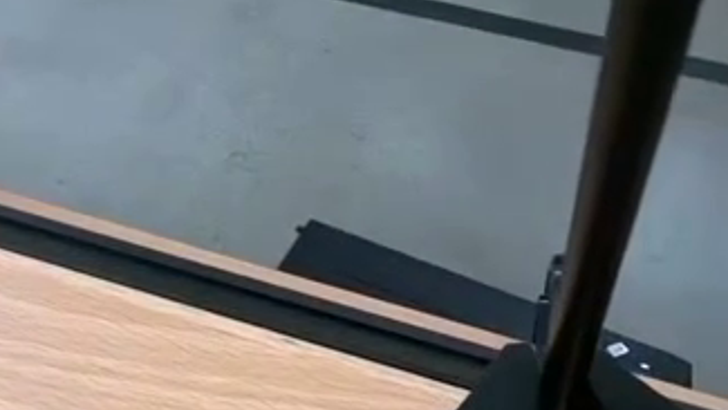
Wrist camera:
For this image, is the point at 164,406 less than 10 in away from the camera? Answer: Yep.
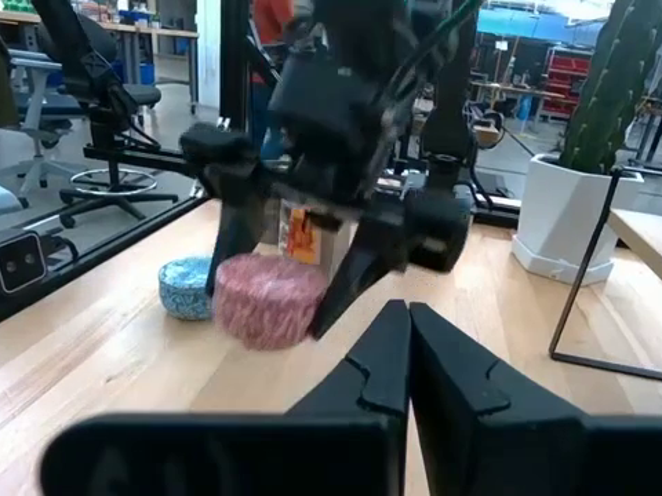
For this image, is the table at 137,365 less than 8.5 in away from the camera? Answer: Nope.
